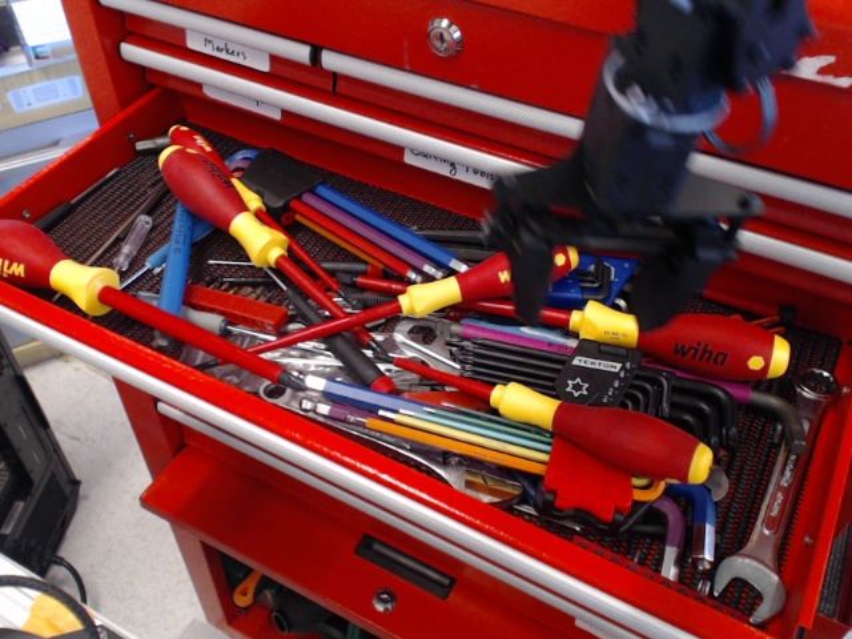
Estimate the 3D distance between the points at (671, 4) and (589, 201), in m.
0.076
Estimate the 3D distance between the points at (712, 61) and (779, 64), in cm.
2.5
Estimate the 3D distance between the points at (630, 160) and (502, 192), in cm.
4.6
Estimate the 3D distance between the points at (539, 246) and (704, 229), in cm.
6.4
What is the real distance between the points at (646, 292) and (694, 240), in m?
0.044
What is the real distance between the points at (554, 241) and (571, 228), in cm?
1.1
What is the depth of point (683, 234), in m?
0.312
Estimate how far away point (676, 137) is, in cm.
25.4
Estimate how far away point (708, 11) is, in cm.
22.9
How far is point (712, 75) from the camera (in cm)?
24.5
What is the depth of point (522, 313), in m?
0.332
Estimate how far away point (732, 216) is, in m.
0.297
